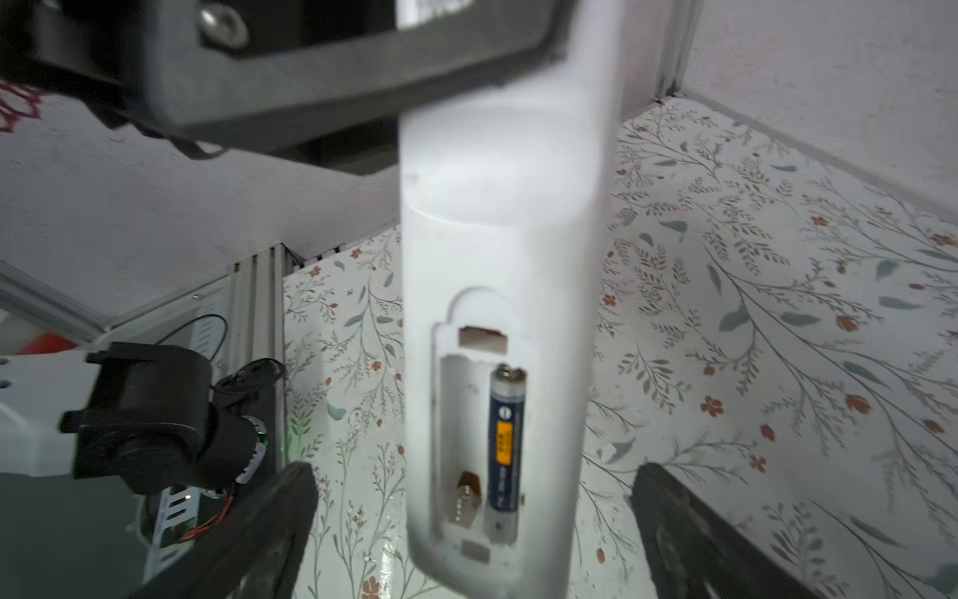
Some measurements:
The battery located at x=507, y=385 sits 0.036 m from the gripper's fingertips.
